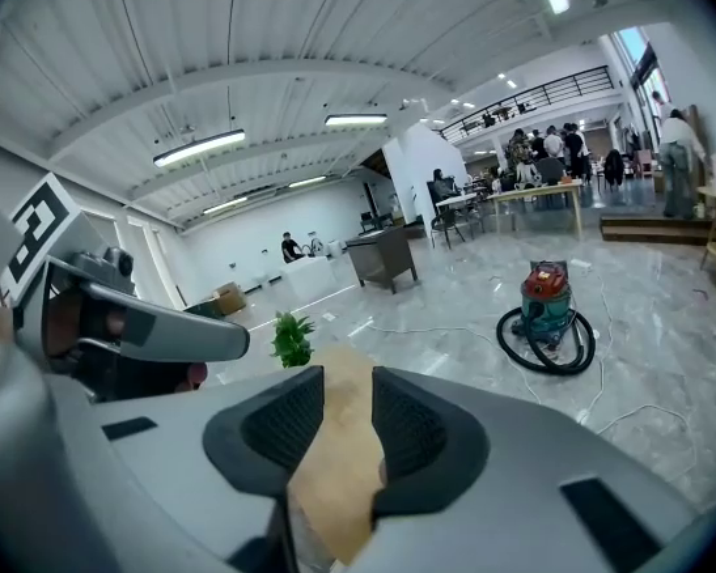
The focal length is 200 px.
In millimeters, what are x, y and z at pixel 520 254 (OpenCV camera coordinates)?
(2096, -382, 2149)

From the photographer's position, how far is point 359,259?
2786mm

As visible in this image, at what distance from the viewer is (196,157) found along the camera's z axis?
2285 millimetres

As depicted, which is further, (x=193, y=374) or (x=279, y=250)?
(x=279, y=250)

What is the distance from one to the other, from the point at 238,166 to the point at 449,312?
4.532m

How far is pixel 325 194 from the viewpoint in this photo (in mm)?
5632

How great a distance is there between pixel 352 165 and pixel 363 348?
5.283 meters

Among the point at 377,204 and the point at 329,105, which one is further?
the point at 377,204

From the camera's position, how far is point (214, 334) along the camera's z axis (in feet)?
0.331

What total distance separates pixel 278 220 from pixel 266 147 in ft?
8.463

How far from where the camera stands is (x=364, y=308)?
2425mm

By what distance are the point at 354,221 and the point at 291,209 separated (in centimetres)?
196.1

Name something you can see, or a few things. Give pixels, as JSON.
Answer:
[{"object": "white ribbed ceiling", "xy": [274, 32]}]

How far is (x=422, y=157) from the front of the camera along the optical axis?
433.3cm

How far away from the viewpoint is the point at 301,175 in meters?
4.862

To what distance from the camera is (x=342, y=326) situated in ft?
7.181

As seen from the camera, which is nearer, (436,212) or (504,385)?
(504,385)

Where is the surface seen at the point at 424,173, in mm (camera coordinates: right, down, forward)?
(1694, -2798, 4384)
